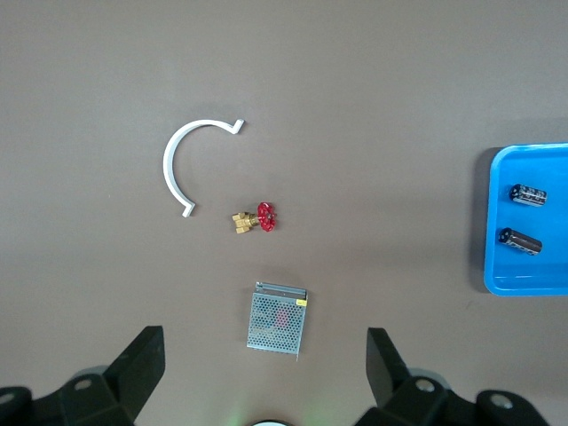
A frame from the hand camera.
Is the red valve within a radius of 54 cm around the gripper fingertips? yes
